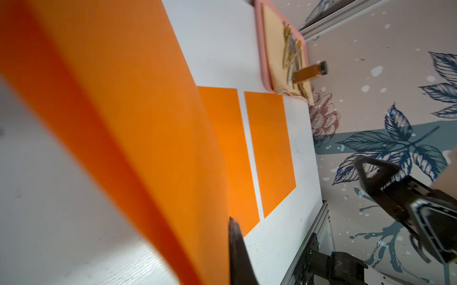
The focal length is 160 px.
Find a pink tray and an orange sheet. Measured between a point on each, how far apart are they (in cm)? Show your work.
Pink tray: pixel (265, 72), depth ≈ 44.9 cm
Orange sheet: pixel (265, 105), depth ≈ 44.8 cm
Gap in the image plane ≈ 8.5 cm
Depth gap = 44.9 - 44.8 = 0.1 cm
Straight-line distance = √(gap in the image plane² + depth gap²) = √(8.5² + 0.1²) = 8.5 cm
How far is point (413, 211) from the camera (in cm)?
24.7
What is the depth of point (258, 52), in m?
0.45
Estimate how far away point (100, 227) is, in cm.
17.4
